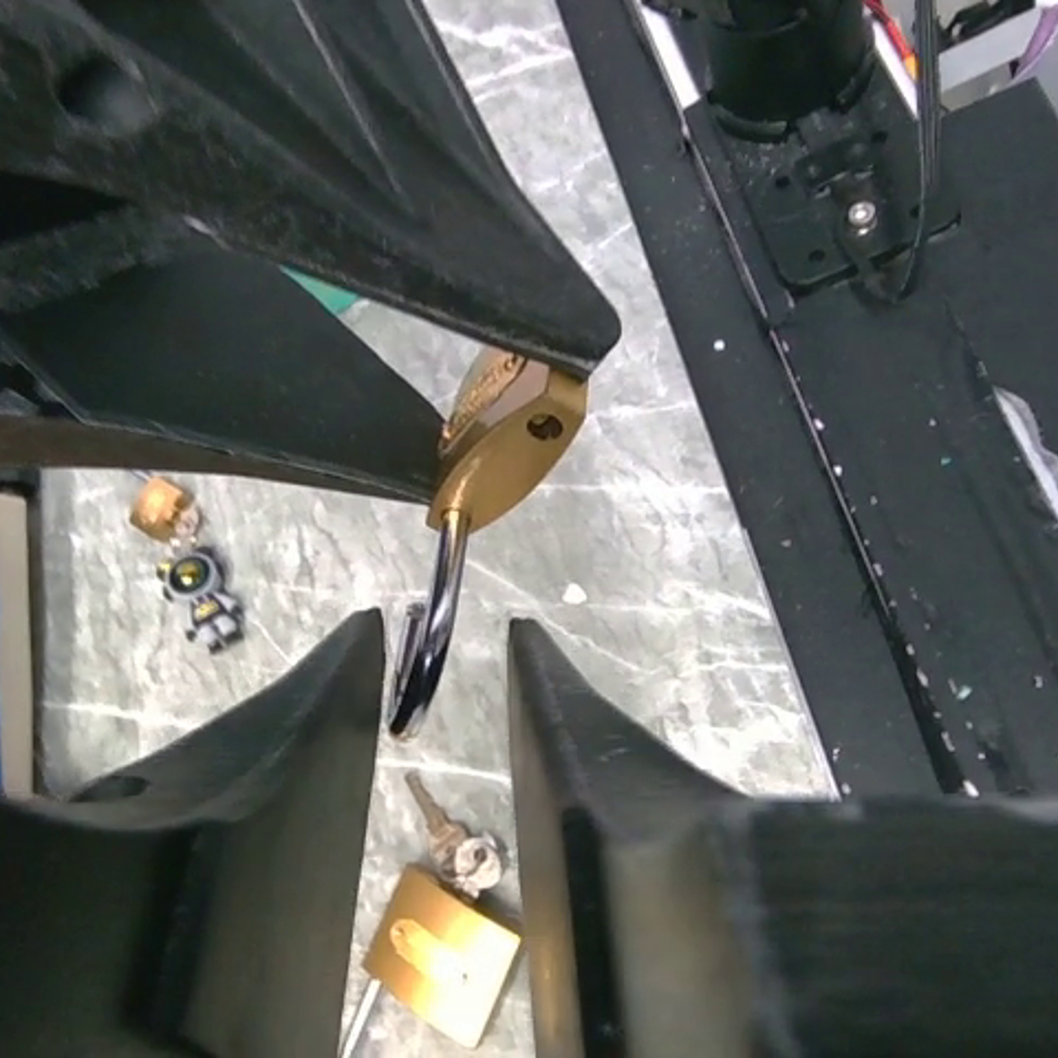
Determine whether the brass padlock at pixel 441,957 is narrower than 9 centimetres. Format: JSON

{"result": true}

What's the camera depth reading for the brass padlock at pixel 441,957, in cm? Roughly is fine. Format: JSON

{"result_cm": 33}

